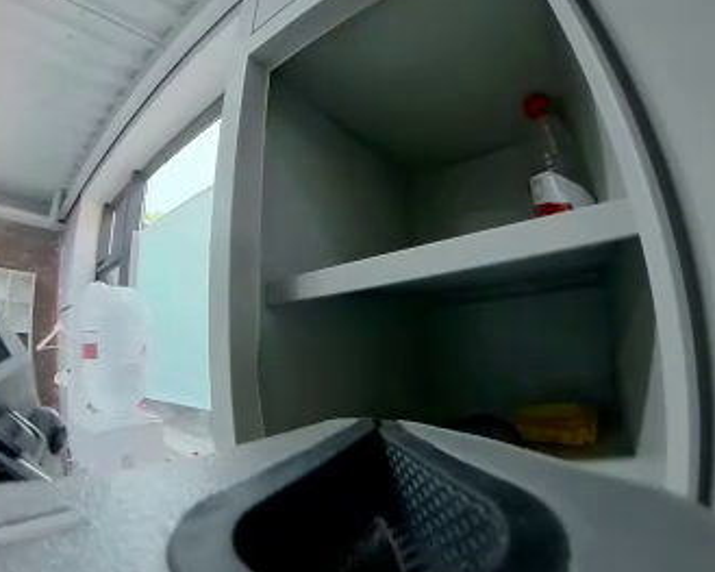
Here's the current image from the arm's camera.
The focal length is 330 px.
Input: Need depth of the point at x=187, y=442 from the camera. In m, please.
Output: 1.594
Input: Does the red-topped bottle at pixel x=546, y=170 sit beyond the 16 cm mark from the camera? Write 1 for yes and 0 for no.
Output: 1
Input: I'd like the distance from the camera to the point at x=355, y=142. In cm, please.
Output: 44.6
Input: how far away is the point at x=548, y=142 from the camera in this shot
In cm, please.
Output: 35.4
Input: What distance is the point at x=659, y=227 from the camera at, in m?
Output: 0.085
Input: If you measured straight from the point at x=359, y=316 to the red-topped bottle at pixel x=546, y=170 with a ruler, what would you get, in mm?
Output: 290
